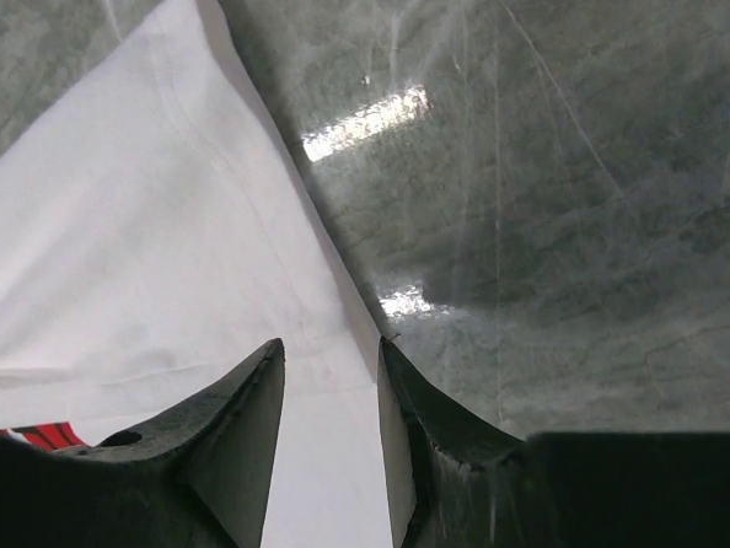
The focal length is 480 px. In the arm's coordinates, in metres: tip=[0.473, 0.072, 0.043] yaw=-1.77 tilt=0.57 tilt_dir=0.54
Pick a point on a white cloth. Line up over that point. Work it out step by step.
White cloth: pixel (144, 240)
Spot straight below the gripper: (362, 313)
Error right in the picture: about -0.096 m
Error up in the picture: about 0.014 m
Picture right, in the arm's axes = (cos(yaw), sin(yaw)) = (cos(-1.77), sin(-1.77)) = (-0.198, -0.980)
Picture up, in the arm's axes = (-sin(yaw), cos(yaw)) = (0.980, -0.198)
Move = error right * picture right + error up * picture up = -0.096 * (-0.198, -0.980) + 0.014 * (0.980, -0.198) = (0.033, 0.091) m
Target = tip + move = (0.473, 0.072) + (0.033, 0.091) = (0.506, 0.163) m
Distance to move = sqrt(0.033^2 + 0.091^2) = 0.097 m
Lined up already (within 0.02 m)? 0.097 >= 0.02, so no
